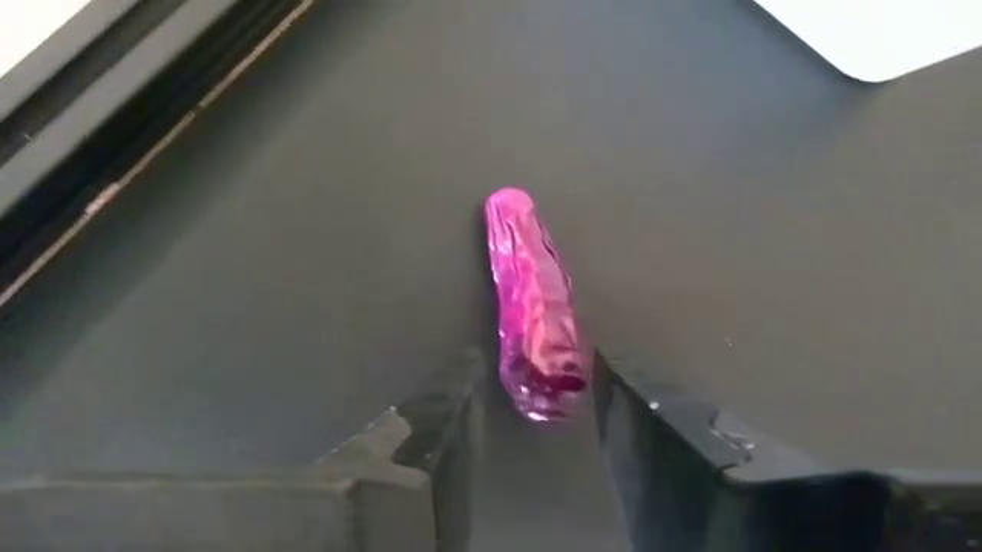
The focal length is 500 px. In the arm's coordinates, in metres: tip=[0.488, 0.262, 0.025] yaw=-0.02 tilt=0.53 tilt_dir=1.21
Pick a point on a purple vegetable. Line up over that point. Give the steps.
Purple vegetable: at (533, 307)
Spot straight below the gripper: (541, 367)
Gap right in the picture: about -0.003 m
Gap up in the picture: about 0.013 m
Picture right, in the arm's axes = (cos(yaw), sin(yaw)) = (cos(-0.02), sin(-0.02)) = (1.000, -0.020)
Picture up, in the arm's axes = (-sin(yaw), cos(yaw)) = (0.020, 1.000)
Move = gap right * picture right + gap up * picture up = -0.003 * (1.000, -0.020) + 0.013 * (0.020, 1.000) = (-0.003, 0.013) m
New position = tip + move = (0.488, 0.262) + (-0.003, 0.013) = (0.485, 0.275) m
Length of the move = sqrt((-0.003)^2 + 0.013^2) = 0.013 m
Lined up to begin with (within 0.02 m)? 0.013 < 0.02, so yes
